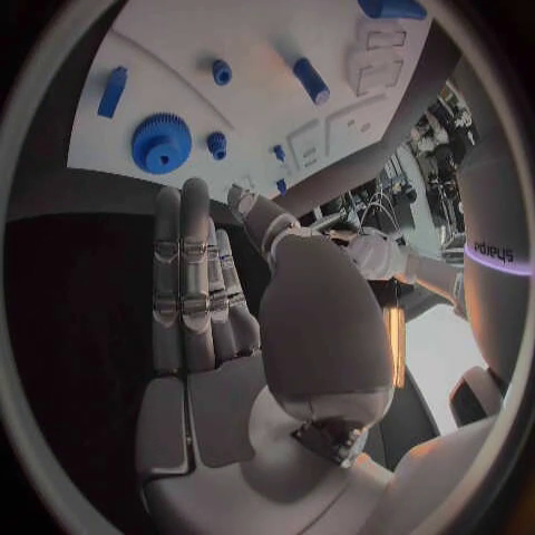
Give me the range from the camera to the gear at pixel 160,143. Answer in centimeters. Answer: Maybe 9.7 cm.
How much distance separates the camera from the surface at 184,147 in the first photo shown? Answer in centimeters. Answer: Roughly 12.0 cm from the viewpoint.
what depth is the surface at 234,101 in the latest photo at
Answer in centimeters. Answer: Close to 11.0 cm.
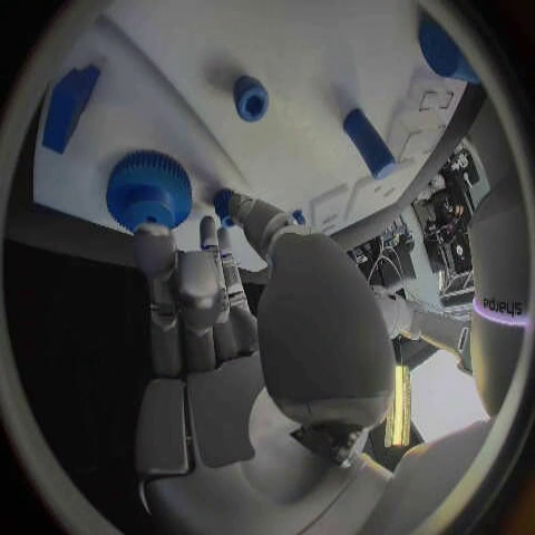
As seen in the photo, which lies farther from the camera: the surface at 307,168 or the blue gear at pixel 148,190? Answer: The farther one is the surface at 307,168.
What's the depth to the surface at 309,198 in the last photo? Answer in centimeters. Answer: Approximately 16.9 cm.
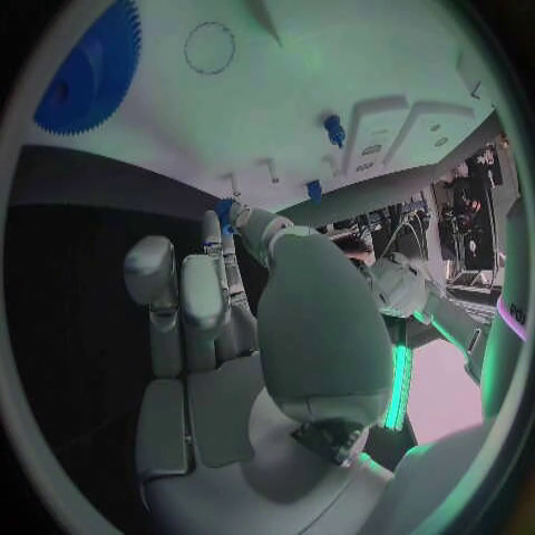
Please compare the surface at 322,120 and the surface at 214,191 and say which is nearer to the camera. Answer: The surface at 322,120 is closer.
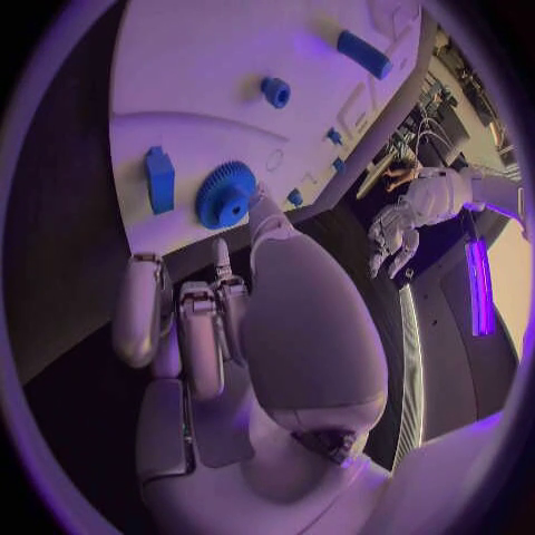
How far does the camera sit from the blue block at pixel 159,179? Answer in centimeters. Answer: Somewhere near 5.5 cm.
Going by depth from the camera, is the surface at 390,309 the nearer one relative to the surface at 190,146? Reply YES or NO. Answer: NO
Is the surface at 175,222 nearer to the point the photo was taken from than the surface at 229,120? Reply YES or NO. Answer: NO
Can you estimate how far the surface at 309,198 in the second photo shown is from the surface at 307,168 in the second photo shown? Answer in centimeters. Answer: That's roughly 5.5 cm.
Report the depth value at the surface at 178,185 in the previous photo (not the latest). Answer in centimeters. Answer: 14.0 cm.
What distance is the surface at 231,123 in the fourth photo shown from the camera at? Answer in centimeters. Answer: Somewhere near 8.1 cm.
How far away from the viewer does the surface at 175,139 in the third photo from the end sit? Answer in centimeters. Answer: Its depth is about 6.4 cm.
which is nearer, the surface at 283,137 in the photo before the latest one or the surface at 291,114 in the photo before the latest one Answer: the surface at 291,114 in the photo before the latest one
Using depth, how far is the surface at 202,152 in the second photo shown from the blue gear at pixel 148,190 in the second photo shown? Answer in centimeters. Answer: Somewhere around 3.8 cm.
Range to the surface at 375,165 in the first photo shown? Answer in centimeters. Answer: It's about 41.6 cm away.
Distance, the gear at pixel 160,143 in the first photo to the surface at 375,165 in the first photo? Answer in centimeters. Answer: That's roughly 64.2 cm.
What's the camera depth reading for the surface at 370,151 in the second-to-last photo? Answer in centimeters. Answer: Somewhere near 12.7 cm.
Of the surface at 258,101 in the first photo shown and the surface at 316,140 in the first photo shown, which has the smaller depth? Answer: The surface at 258,101 in the first photo shown is in front.
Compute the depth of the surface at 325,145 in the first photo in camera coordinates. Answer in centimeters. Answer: It's roughly 23.1 cm from the lens.
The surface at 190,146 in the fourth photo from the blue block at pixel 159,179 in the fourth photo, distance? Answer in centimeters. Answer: It comes to 3.4 cm.
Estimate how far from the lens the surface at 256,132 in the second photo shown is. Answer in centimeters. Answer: I'd say 7.5 cm.
